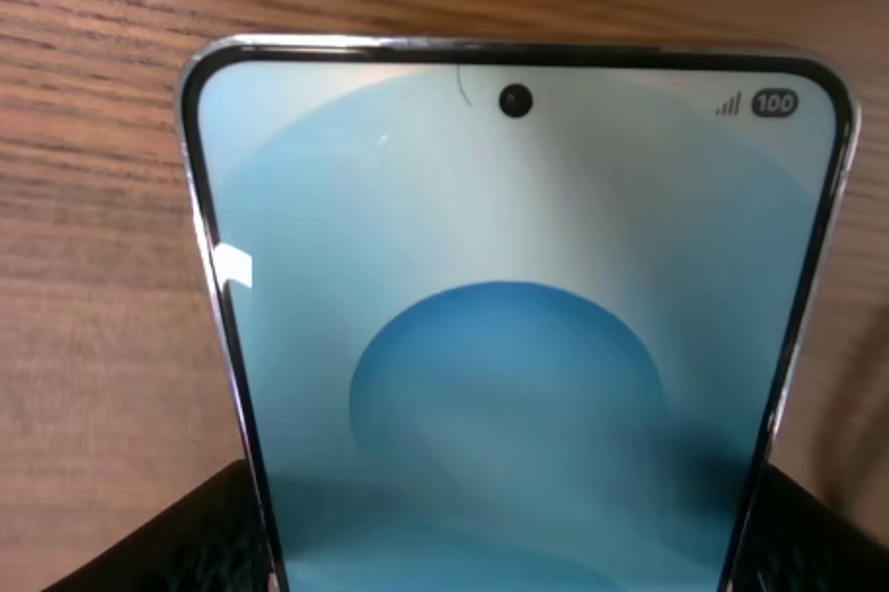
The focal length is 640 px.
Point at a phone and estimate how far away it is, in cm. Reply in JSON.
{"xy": [512, 223], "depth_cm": 7.2}
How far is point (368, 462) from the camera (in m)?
0.086
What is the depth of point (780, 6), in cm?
10.3
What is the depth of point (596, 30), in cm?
10.1
